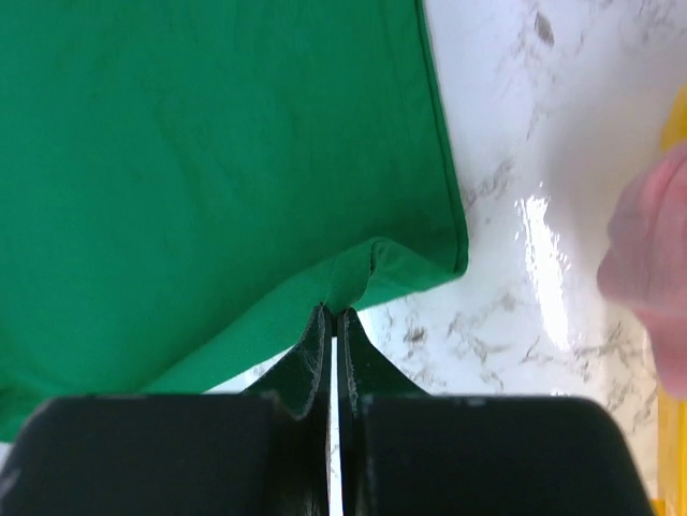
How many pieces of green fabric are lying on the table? There is one piece of green fabric.
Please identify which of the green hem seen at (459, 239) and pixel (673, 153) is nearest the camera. pixel (673, 153)
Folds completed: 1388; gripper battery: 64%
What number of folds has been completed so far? 1388 folds
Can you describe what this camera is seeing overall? A dark gripper is reaching over a green cloth spread on a shiny white surface with grey marbling, and its tips are at a folded edge of the cloth. On the right, something soft and pink sits by a bright yellow object, both partly out of view.
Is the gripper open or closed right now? Closed, or very nearly so.
